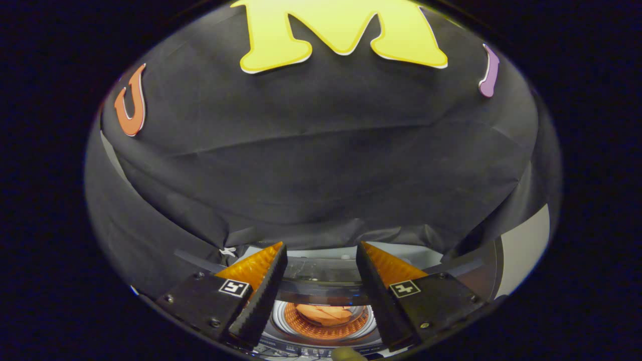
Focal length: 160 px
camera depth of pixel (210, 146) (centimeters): 32.9
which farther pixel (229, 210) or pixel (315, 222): pixel (315, 222)
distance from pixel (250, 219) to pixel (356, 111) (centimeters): 73.1
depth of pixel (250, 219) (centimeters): 73.1
